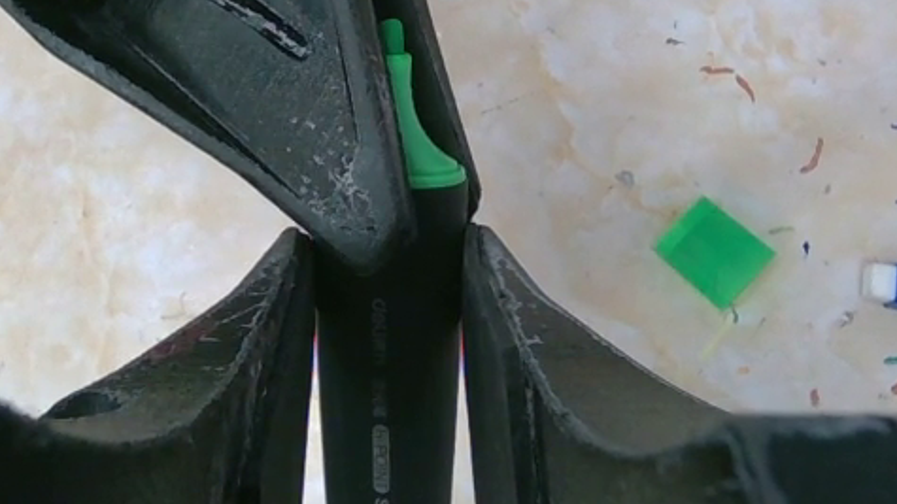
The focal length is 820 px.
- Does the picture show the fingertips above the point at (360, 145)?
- No.
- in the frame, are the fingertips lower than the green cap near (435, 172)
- Yes.
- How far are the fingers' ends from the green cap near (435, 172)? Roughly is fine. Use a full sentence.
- The green cap near (435, 172) lies roughly 2 centimeters from the fingertips.
